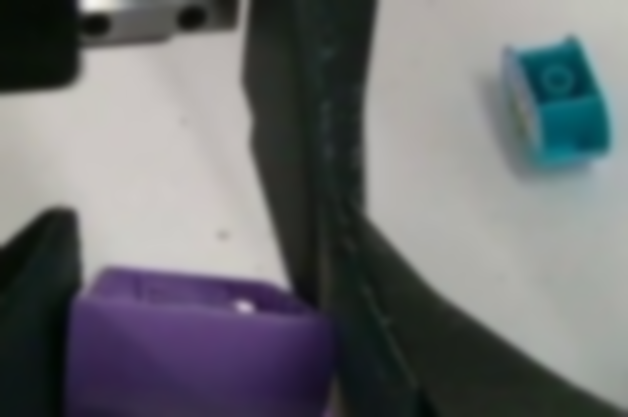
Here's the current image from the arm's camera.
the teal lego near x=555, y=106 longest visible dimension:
5.4 centimeters.
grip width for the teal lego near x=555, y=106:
3.7 centimeters.
